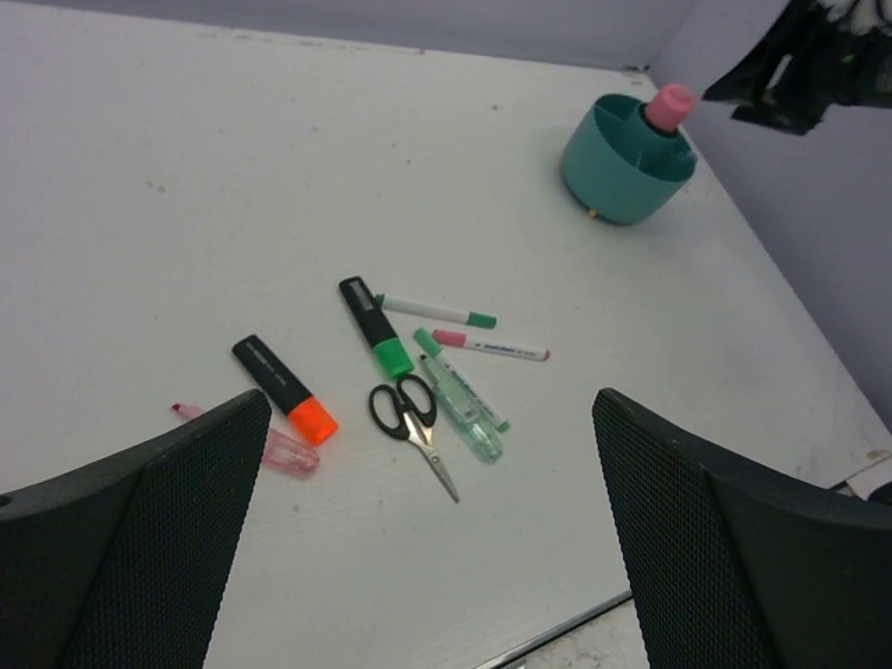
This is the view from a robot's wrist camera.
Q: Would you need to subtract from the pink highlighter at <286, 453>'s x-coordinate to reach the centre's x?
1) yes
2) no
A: 2) no
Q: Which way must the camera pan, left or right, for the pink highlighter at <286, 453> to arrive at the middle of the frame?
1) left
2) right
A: 1) left
